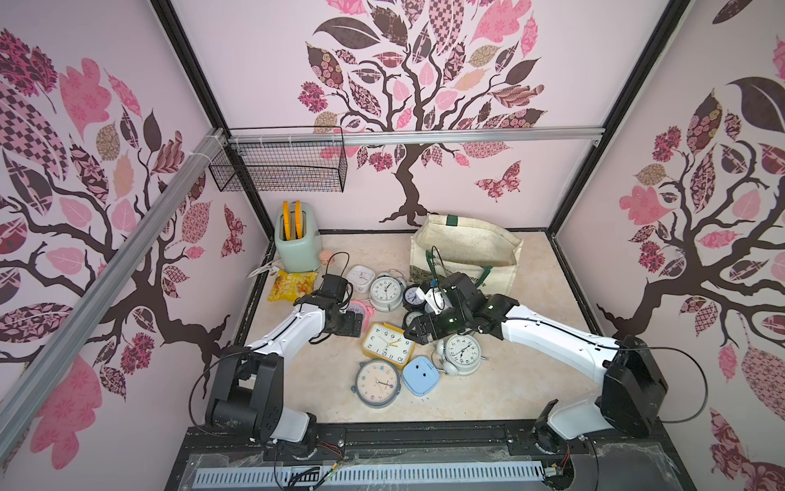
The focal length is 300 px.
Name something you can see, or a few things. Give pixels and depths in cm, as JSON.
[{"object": "canvas tote bag green handles", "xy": [445, 246], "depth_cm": 104.0}, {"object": "white toaster power cable", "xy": [263, 267], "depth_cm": 107.7}, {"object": "large white twin bell clock", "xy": [460, 353], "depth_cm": 86.3}, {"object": "blue clock face down", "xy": [420, 375], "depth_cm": 82.9}, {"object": "grey round pastel clock", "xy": [377, 383], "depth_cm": 81.8}, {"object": "black base rail", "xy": [493, 437], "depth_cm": 76.6}]
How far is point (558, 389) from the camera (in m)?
0.848
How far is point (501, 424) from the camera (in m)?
0.782
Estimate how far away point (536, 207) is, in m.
1.228
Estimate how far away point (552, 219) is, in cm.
125.0
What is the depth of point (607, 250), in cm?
83.8
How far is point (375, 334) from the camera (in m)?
0.918
